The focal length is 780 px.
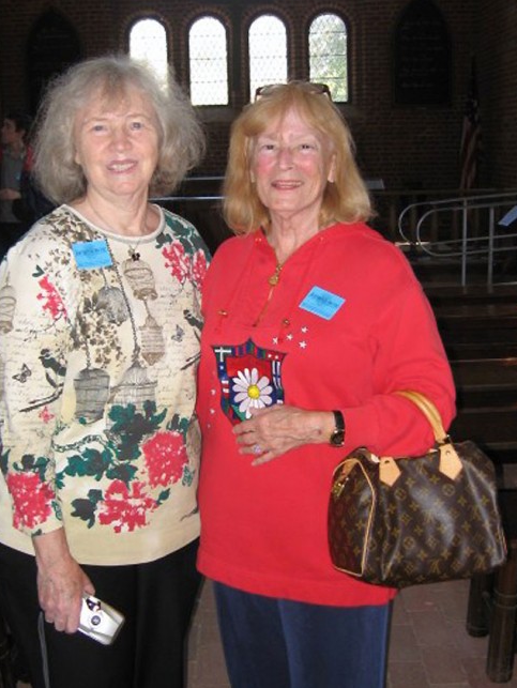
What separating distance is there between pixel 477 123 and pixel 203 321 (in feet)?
32.9

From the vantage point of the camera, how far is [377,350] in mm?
1613

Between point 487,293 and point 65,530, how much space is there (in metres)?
4.78

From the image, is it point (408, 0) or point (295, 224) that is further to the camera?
point (408, 0)

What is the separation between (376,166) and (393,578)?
450 inches

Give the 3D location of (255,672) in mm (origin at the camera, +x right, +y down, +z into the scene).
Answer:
(-8, 760, 1830)

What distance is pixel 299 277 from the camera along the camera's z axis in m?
1.72

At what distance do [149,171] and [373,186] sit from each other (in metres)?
5.97

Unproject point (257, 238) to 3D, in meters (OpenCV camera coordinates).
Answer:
(0.00, -0.26, 1.88)

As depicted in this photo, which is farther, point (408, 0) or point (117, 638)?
point (408, 0)

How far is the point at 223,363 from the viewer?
169 cm

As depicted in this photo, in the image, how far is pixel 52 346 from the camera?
1.51m

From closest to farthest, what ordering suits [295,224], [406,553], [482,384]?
[406,553] → [295,224] → [482,384]

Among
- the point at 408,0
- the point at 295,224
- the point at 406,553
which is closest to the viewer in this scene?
the point at 406,553

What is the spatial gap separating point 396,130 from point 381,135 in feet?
0.82

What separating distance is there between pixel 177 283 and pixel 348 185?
45 cm

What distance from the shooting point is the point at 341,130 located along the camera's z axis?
5.78 ft

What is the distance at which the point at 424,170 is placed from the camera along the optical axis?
488 inches

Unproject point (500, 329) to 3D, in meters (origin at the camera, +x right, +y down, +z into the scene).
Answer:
(1.66, -0.10, 5.35)

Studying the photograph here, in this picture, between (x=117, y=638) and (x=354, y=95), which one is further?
(x=354, y=95)

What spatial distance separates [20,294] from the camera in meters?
1.50

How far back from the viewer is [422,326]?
158 centimetres

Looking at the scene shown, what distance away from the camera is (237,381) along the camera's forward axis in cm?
167
